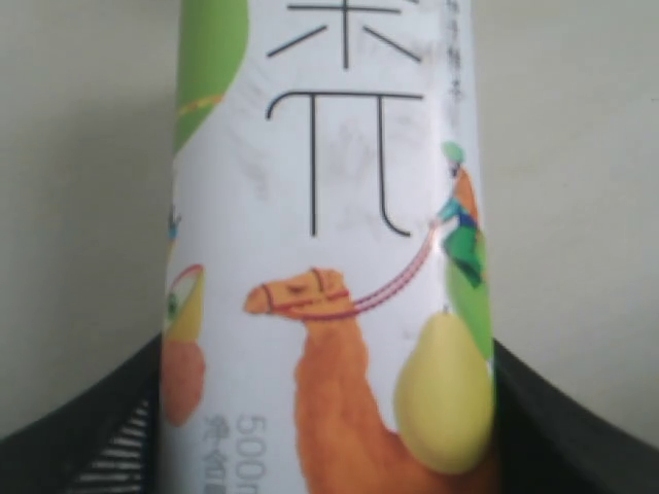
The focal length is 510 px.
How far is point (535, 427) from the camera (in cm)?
7.7
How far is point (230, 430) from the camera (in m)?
0.075
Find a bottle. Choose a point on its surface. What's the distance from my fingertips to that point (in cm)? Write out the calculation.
Where the fingertips would meet: pixel (334, 359), depth ≈ 12.0 cm
Bottle: pixel (327, 367), depth ≈ 7.6 cm
Ahead = object depth - fingertip depth = 7.6 - 12.0 = -4.4 cm
Right of the fingertips ≈ -0.2 cm
Down from the fingertips ≈ -1.0 cm
Distance = sqrt(ahead^2 + right^2 + down^2) = sqrt((-4.4)^2 + (-0.2)^2 + (-1.0)^2) = 4.5 cm
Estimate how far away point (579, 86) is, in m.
0.158
